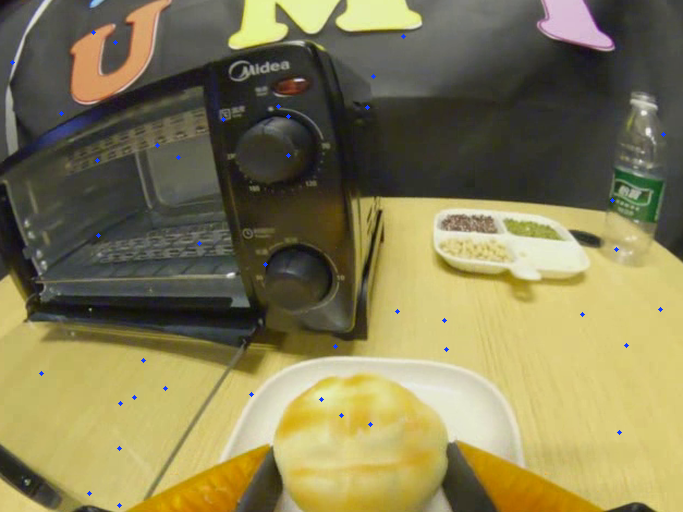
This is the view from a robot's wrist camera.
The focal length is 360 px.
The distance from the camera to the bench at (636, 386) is 17 centimeters.
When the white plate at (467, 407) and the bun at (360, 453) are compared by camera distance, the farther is the white plate.
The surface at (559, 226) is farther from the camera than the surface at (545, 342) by 15 centimeters.
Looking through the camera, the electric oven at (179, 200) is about 41 centimeters away.
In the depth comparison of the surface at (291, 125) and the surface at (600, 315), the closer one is the surface at (291, 125).
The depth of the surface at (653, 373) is 17 centimeters.
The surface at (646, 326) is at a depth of 23 centimeters.
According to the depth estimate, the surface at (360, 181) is 20 centimeters from the camera.
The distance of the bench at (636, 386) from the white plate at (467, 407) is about 14 centimeters.
